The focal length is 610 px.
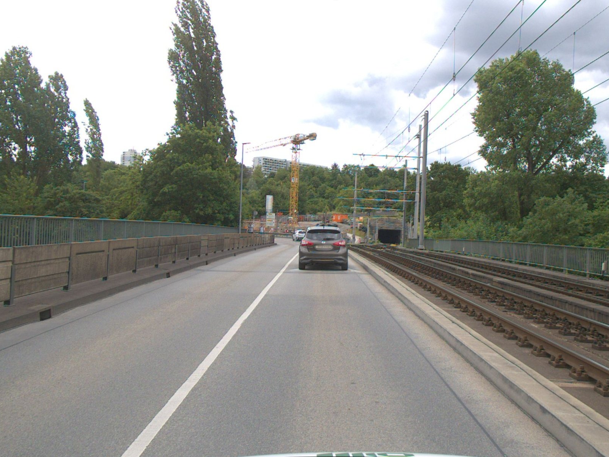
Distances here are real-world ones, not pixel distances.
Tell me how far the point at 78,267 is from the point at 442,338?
23.2 ft

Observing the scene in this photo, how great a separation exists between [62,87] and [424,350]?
73.6 metres

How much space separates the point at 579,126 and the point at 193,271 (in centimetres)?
6556

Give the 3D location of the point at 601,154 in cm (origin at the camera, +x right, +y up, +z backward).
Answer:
(3855, 920, -7815)

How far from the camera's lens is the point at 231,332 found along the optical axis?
8759 millimetres

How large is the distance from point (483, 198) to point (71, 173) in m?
50.5

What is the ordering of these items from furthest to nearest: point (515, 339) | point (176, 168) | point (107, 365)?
1. point (176, 168)
2. point (515, 339)
3. point (107, 365)

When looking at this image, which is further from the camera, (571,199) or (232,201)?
(571,199)

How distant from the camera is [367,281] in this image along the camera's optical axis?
56.4 ft

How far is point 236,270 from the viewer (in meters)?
20.4

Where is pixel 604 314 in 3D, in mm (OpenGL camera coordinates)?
(5399, -1474, -10851)

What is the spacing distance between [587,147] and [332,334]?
79095 millimetres

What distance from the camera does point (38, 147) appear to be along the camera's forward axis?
67883 millimetres

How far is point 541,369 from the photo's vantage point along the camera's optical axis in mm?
6102

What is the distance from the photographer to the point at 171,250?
19142 millimetres

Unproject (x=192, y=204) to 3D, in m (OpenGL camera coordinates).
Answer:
(-9.96, 2.03, -55.46)

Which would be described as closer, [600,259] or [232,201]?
[600,259]

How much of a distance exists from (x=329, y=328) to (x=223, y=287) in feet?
20.2

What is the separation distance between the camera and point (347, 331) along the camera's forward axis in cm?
896

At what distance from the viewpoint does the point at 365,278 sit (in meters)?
18.0

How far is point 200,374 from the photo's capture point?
634 centimetres

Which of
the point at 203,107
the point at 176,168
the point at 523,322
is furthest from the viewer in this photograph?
the point at 203,107

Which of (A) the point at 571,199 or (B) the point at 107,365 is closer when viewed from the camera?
(B) the point at 107,365
